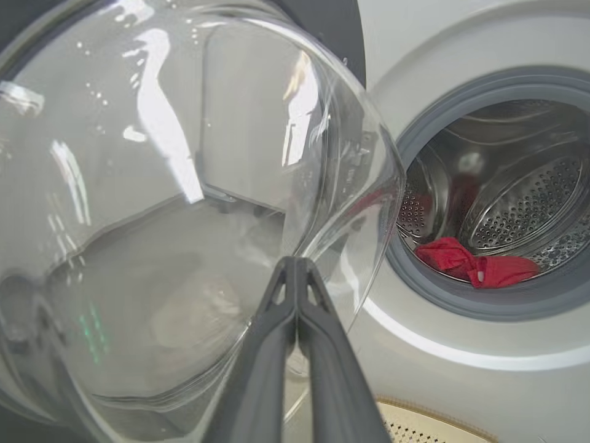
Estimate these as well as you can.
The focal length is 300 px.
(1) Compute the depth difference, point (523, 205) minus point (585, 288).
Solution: The front-to-back separation from point (585, 288) back to point (523, 205) is 25.5 cm.
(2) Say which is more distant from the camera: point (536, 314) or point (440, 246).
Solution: For point (536, 314) versus point (440, 246), the deeper object is point (440, 246).
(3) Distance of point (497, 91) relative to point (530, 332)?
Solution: Between point (530, 332) and point (497, 91), the distance is 32.1 cm.
